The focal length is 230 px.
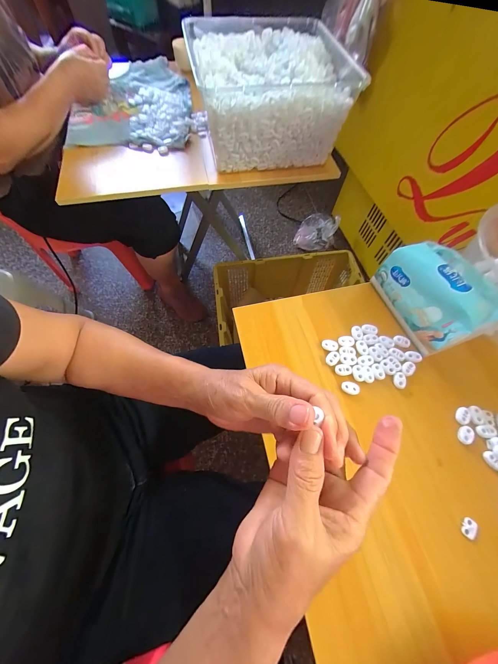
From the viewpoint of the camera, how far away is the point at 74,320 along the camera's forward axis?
0.30m

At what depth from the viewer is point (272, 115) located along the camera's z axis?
0.41m

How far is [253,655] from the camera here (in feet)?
0.46

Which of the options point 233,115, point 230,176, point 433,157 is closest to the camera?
point 233,115

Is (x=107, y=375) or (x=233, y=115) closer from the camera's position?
(x=107, y=375)

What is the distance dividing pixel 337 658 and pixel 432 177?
875 millimetres

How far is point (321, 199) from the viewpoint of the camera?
118.5 centimetres

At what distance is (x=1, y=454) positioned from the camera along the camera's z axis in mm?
183

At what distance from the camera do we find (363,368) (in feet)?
1.04

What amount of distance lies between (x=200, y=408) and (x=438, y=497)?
0.953 feet

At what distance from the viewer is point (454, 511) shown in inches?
10.13

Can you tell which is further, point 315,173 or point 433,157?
point 433,157

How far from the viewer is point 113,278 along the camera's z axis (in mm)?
1010

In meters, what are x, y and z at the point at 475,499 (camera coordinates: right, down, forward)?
(0.254, 0.189, 0.260)

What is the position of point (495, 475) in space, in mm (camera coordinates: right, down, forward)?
(285, 167, 268)

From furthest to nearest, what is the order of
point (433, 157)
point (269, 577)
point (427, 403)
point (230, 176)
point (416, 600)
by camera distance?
point (433, 157), point (230, 176), point (427, 403), point (416, 600), point (269, 577)

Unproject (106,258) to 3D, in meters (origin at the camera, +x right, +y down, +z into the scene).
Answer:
(-0.648, -0.335, 1.050)

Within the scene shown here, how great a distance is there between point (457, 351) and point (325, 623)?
0.35 meters

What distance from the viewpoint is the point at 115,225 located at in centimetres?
59.4

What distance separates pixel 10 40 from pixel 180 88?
0.34m

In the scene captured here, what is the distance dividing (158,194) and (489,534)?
696mm

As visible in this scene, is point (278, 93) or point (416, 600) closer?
point (416, 600)

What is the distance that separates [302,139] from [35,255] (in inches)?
47.52
